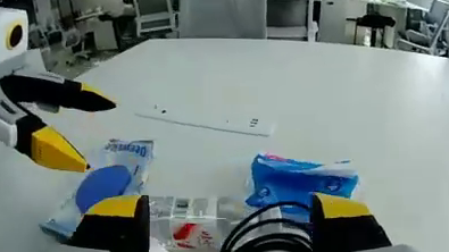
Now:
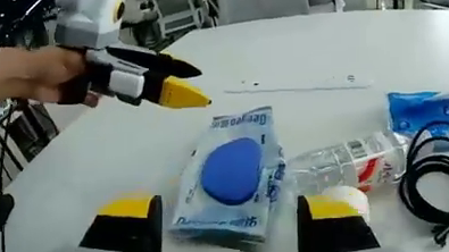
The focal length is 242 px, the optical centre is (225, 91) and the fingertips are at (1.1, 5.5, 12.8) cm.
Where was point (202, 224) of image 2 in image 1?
[63, 230]
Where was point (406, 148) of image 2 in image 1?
[235, 222]
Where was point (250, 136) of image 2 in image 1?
[126, 165]
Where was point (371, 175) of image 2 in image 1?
[187, 237]
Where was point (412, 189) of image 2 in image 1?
out of view
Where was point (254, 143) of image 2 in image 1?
[126, 172]
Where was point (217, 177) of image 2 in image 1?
[87, 195]
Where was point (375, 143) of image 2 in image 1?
[201, 209]
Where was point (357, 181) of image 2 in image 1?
[172, 237]
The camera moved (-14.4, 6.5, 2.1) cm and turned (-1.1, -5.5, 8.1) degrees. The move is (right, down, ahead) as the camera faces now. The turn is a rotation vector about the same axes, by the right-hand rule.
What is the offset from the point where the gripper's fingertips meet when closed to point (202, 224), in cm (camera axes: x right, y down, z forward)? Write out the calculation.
Same point in image 1: (63, 230)
Lens distortion: too large to triangulate
Depth ≈ 23.2 cm
Right of the camera ≈ -2.5 cm
Down from the camera ≈ 14.5 cm
Offset = (right, down, depth) − fingertips = (-2.5, 14.5, 23.2) − (1.1, 5.5, 12.8) = (-3.6, 9.0, 10.4) cm
If I closed now, would that point be between the fingertips? no
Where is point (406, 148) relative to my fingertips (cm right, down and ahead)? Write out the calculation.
Same point in image 1: (235, 222)
Lens distortion: too large to triangulate
Depth ≈ 19.9 cm
Right of the camera ≈ 19.3 cm
Down from the camera ≈ 6.1 cm
Offset = (right, down, depth) − fingertips = (19.3, 6.1, 19.9) − (1.1, 5.5, 12.8) = (18.2, 0.6, 7.1) cm
If I closed now, would that point be between the fingertips? no
